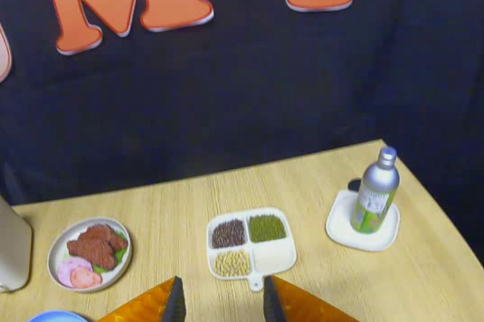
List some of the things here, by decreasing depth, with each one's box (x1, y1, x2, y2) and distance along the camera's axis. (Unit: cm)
1. round food plate: [48, 217, 134, 293]; 53.9 cm
2. brown fried meat: [67, 238, 116, 270]; 51.4 cm
3. white divided tray: [204, 207, 297, 291]; 46.2 cm
4. silver green bottle: [350, 147, 400, 233]; 38.3 cm

